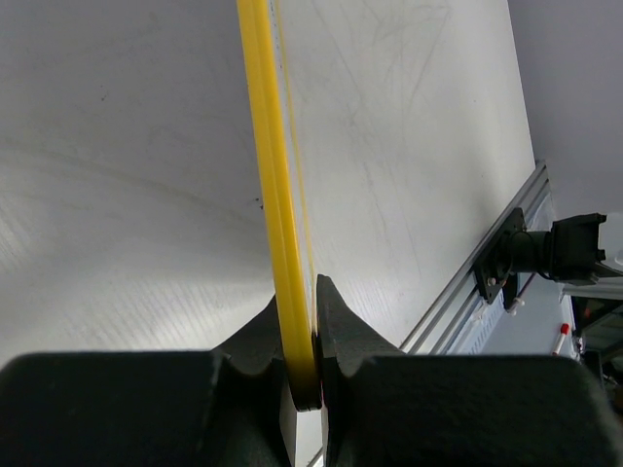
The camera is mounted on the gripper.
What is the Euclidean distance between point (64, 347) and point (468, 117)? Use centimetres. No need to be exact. 51 centimetres
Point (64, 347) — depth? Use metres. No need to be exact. 0.19 metres
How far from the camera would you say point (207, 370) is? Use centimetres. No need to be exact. 3 centimetres
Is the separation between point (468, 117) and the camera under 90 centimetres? Yes
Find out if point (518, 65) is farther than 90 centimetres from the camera No
